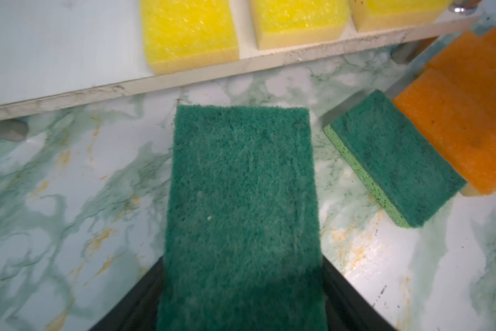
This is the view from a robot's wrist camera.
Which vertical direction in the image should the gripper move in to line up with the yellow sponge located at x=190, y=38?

up

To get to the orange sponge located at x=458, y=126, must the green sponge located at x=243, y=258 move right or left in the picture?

right

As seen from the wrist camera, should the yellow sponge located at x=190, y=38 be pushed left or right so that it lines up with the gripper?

right

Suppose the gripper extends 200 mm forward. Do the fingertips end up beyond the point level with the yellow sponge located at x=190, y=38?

yep

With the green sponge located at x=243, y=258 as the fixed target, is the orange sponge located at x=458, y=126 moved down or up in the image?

down

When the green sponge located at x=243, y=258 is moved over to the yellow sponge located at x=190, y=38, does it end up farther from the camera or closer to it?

farther

